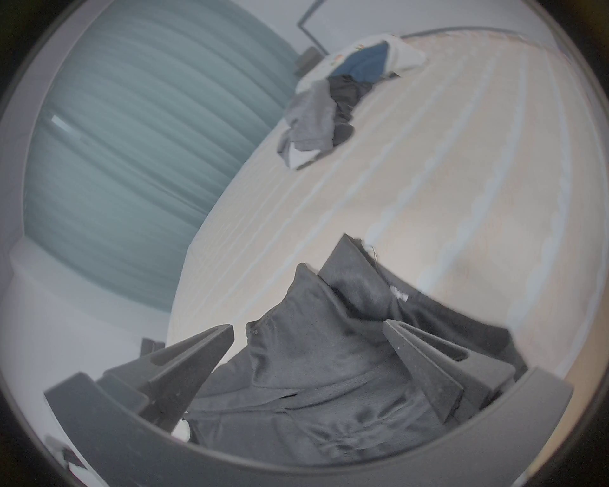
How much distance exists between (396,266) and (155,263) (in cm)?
225.1

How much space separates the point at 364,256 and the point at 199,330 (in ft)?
1.667

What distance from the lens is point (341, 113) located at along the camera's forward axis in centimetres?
30.3

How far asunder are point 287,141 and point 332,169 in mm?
203

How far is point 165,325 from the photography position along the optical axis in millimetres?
1754

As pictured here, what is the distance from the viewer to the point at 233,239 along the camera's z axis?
489 millimetres

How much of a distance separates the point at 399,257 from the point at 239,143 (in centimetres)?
150.7

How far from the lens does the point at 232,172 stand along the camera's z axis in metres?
1.316

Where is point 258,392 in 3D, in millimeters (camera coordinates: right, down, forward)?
(-58, 190, 162)

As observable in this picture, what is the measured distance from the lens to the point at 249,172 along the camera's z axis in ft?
2.648

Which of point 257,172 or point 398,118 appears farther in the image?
point 257,172

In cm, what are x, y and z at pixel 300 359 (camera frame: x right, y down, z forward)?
(-0.4, 12.4, 15.5)

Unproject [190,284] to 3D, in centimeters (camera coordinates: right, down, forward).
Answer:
(-55.8, 20.0, 69.9)

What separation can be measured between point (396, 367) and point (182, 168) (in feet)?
5.516

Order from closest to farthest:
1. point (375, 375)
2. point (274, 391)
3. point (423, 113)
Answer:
point (375, 375)
point (274, 391)
point (423, 113)

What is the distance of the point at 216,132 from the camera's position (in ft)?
3.568

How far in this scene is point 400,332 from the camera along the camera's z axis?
0.235ft

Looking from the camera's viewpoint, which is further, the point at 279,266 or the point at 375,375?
the point at 279,266

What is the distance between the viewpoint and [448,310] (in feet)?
0.320

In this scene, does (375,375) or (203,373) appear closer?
(203,373)

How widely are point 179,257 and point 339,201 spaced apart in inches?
77.35

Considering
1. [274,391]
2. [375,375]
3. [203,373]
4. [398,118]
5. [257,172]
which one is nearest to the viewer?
[203,373]

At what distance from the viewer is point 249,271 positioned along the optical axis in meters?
0.330
